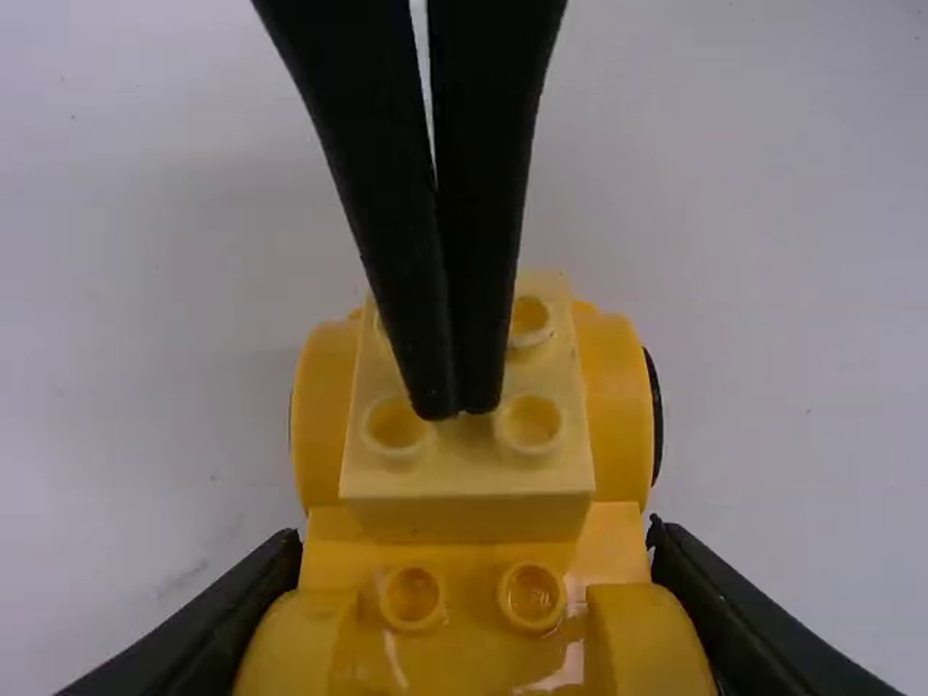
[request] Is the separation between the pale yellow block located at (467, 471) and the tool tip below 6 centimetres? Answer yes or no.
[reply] yes
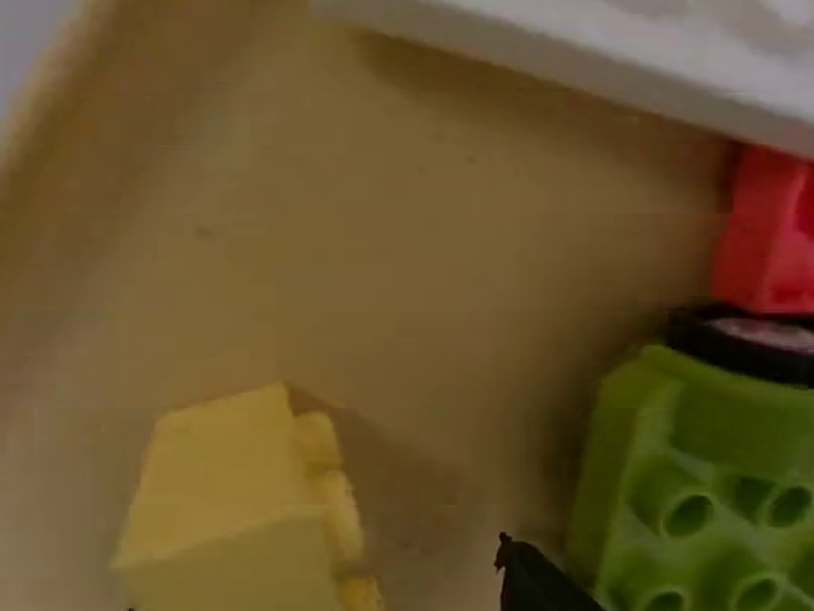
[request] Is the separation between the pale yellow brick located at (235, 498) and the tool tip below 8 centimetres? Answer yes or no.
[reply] yes
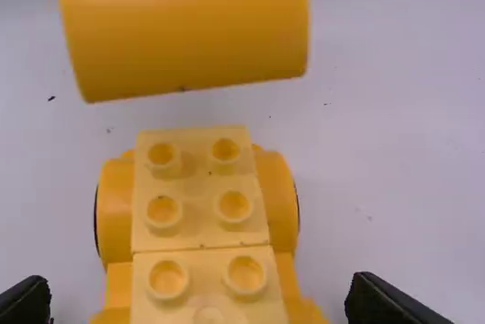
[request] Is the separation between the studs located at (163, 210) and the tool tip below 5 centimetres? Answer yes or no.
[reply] yes
